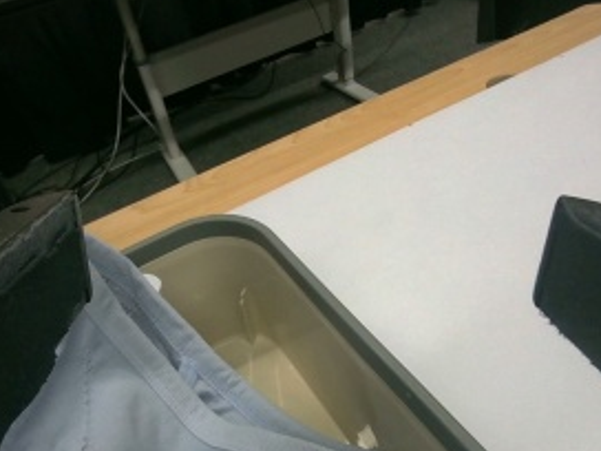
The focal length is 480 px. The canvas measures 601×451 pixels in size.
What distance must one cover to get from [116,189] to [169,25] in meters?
0.60

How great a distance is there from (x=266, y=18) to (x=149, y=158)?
665 millimetres

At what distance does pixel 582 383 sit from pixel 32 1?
95.2 centimetres

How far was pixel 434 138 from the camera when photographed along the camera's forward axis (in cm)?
42.6

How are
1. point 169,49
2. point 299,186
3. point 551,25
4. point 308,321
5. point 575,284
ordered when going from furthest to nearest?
point 169,49, point 551,25, point 299,186, point 308,321, point 575,284

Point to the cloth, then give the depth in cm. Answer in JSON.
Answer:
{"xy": [140, 427], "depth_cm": 20.1}

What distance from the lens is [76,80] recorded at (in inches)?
65.06

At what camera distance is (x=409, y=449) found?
0.565 feet

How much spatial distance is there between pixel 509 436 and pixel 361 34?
2384 millimetres

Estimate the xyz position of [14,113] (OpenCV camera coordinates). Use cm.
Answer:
(-101.2, -39.5, 164.2)

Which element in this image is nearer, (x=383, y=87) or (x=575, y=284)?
(x=575, y=284)

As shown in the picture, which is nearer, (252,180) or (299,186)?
(299,186)

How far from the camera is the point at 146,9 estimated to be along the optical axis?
5.183ft

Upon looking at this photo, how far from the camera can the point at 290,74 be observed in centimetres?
217.0

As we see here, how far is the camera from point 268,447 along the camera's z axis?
192 millimetres

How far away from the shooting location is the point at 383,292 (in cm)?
30.2

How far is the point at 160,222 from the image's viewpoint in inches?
16.53

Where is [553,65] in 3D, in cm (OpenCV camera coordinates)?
(25.5, -16.2, 49.6)
